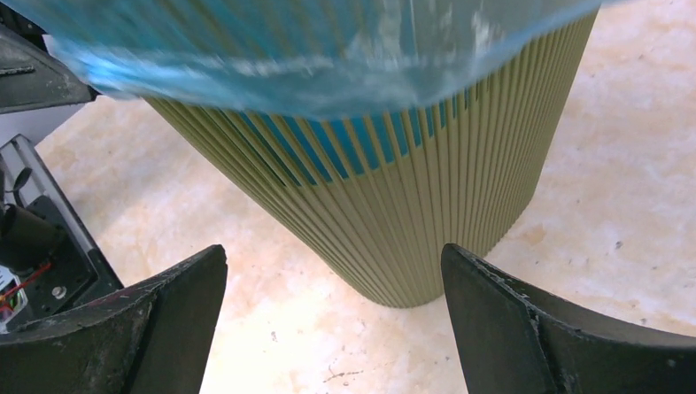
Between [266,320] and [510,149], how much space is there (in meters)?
0.24

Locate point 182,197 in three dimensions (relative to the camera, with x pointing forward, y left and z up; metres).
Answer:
(0.446, 0.194, 0.000)

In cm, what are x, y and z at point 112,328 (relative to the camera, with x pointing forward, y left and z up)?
(7.4, 4.7, -2.6)

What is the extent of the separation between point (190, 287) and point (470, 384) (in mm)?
90

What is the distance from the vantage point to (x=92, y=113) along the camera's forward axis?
0.61 meters

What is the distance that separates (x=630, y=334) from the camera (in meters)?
0.07

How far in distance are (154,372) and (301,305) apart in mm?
248

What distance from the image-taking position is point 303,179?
0.469ft

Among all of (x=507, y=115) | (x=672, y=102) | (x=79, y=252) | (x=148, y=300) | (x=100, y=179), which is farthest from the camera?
(x=100, y=179)

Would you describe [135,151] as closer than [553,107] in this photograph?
No

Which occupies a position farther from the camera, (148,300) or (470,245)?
(470,245)

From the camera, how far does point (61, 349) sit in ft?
0.20

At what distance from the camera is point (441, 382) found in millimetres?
271

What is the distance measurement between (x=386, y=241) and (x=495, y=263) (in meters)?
0.15

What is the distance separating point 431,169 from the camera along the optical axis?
0.17 metres

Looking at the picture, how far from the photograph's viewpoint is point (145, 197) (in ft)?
1.52

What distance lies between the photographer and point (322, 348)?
30.7 cm

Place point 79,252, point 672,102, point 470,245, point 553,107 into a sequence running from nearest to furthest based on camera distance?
point 553,107 → point 470,245 → point 672,102 → point 79,252

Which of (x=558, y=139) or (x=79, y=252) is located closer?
(x=558, y=139)

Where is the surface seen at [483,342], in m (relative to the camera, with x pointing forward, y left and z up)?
(0.107, -0.038, -0.041)

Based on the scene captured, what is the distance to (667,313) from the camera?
0.26 meters

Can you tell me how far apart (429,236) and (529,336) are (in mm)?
129
